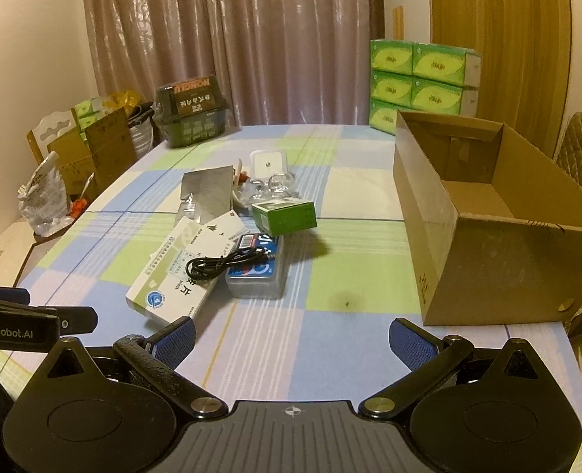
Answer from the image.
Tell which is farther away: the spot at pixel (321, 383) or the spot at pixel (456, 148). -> the spot at pixel (456, 148)
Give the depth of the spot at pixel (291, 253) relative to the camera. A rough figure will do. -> 374 mm
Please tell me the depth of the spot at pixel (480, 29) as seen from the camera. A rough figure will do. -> 525 mm
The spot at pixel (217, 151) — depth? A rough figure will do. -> 687 mm
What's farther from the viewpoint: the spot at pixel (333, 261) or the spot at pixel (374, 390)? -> the spot at pixel (333, 261)
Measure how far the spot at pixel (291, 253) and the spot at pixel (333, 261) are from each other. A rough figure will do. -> 53 mm
